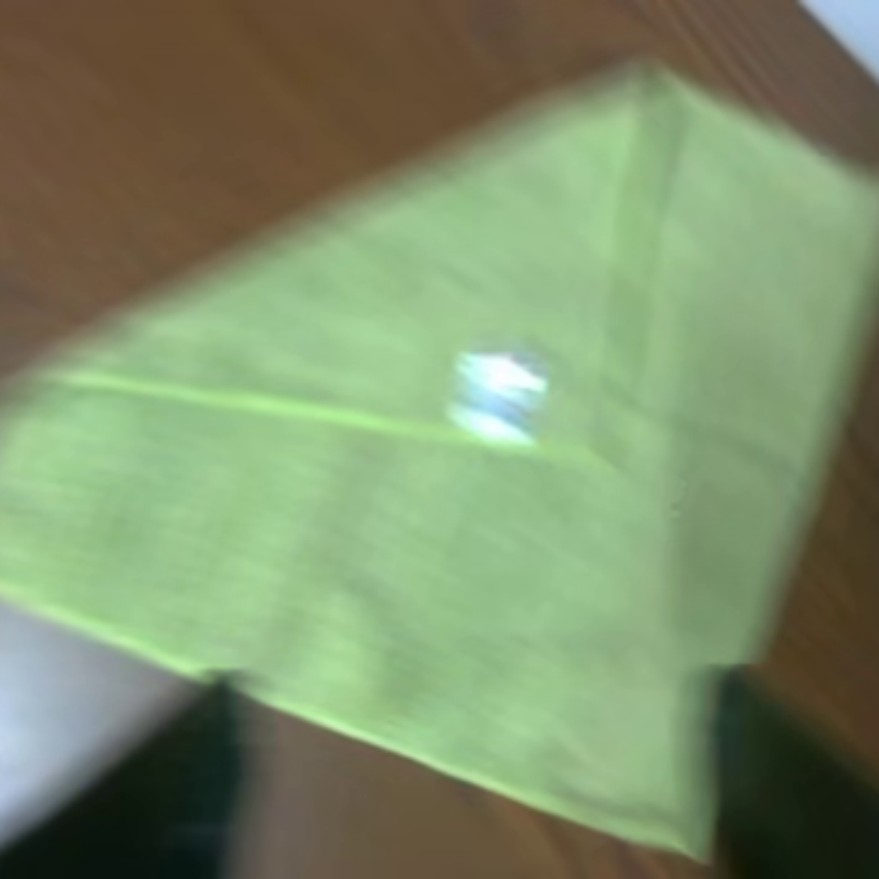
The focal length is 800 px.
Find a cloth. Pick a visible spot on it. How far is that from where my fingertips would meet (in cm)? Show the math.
Where the fingertips would meet: at (462, 726), depth ≈ 9.5 cm
Cloth: at (467, 594), depth ≈ 30.5 cm
Ahead = object depth − fingertip depth = 30.5 − 9.5 = 21.0 cm
Right of the fingertips ≈ 0.2 cm
Down from the fingertips ≈ 2.6 cm
Total distance = √(ahead² + right² + down²) = √(21.0² + 0.2² + 2.6²) = 21.2 cm
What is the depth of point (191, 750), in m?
0.072
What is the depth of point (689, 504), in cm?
32.1
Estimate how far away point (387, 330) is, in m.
0.319
